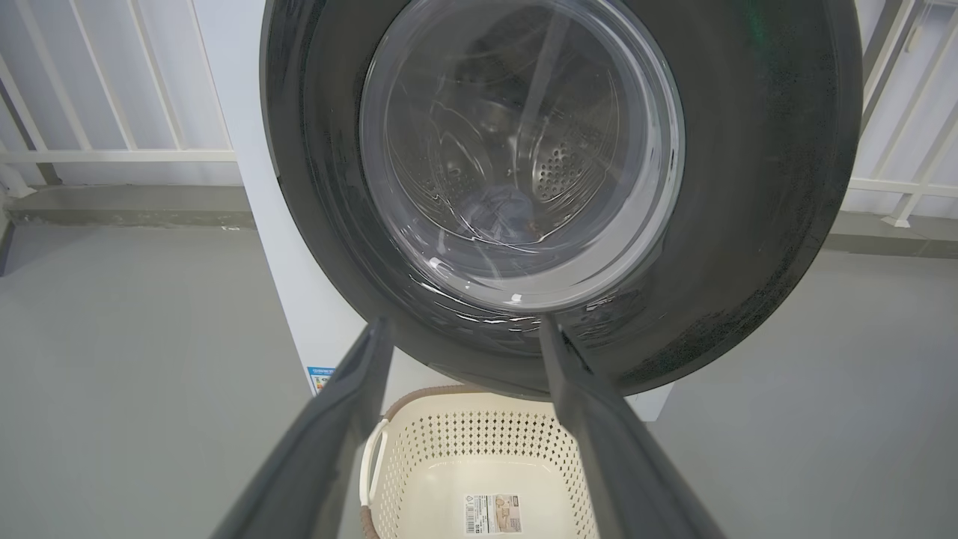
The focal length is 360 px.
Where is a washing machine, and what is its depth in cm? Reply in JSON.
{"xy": [520, 159], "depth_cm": 38.8}
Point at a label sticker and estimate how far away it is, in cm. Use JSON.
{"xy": [494, 517], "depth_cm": 47.1}
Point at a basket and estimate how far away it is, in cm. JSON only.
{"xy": [474, 470], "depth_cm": 52.7}
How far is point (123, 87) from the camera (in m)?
0.956
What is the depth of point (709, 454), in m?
0.546
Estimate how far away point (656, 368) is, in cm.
31.5
